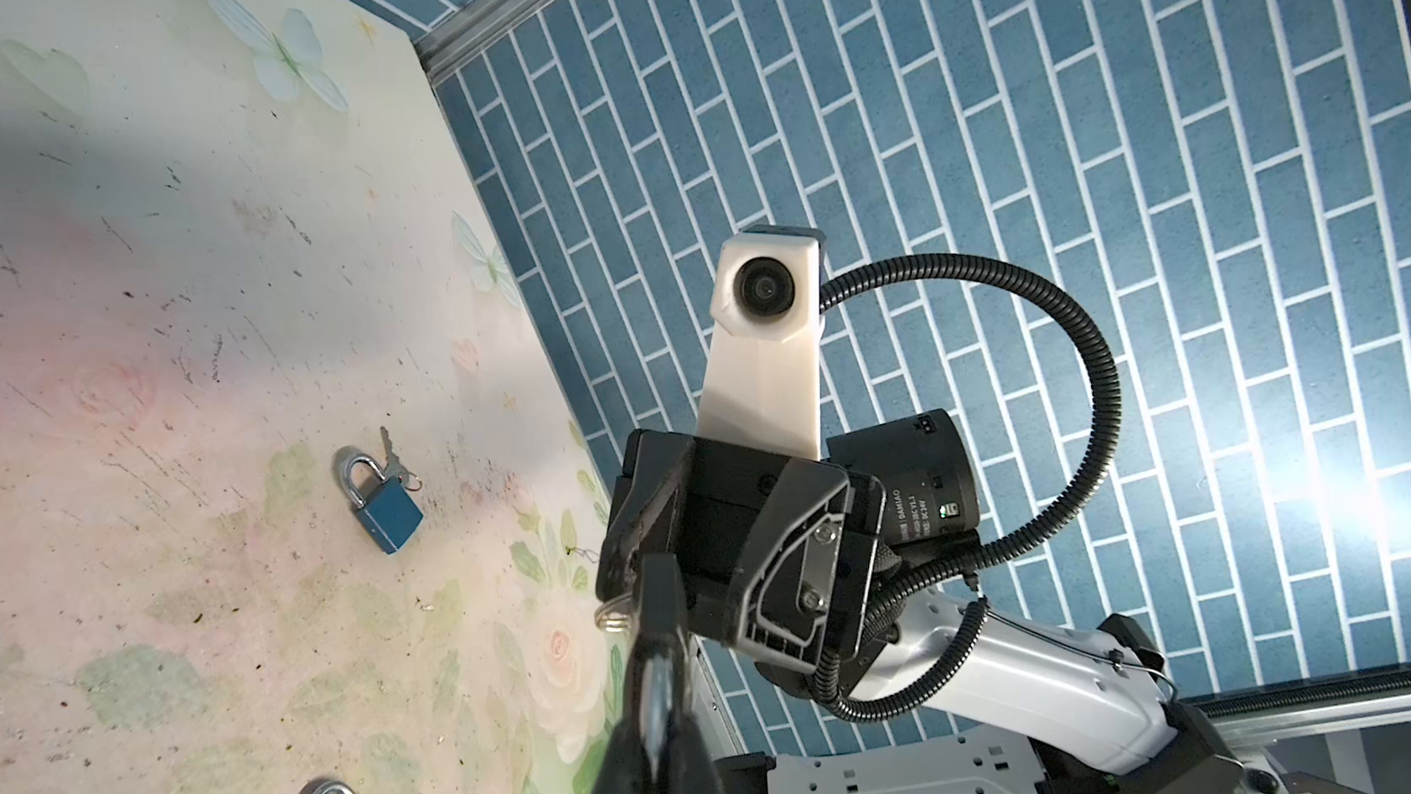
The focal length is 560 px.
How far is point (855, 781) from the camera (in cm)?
43.6
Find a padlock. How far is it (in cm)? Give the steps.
Pixel: (385, 508)
Endpoints: (348, 455), (408, 537)
Span in pixels = √((408 − 348)² + (537 − 455)²) = 102 px
Real span ≈ 6.4 cm
Depth = focal length × real span ÷ span in pixels = 560 × 6.4 ÷ 102 = 35.1 cm
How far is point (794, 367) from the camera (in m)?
0.189
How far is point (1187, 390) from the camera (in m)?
0.590
